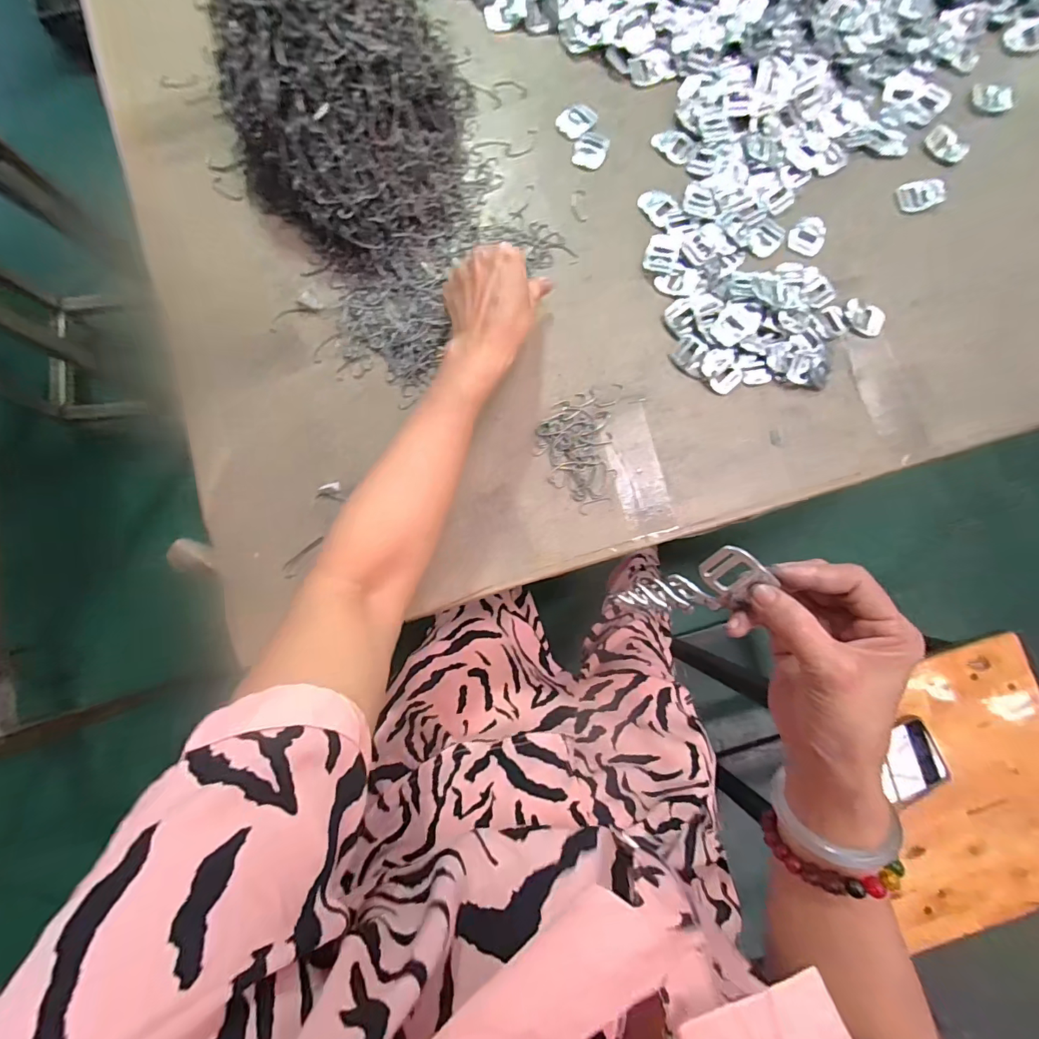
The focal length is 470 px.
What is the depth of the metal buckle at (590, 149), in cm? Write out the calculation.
Edge pixels: (590, 131), (590, 171)
Physical size ≈ 4.0 cm
Size in pixels = 171 - 131 = 40 px
Depth = focal length · physical size / size in pixels = 470 · 4.0 / 40 = 47.0 cm
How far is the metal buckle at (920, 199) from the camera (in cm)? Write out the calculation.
Edge pixels: (895, 201), (946, 190)
Physical size ≈ 5.2 cm
Size in pixels = √((946 - 895)² + (201 - 190)²) = 52 px
Depth = focal length · physical size / size in pixels = 470 · 5.2 / 52 = 47.0 cm
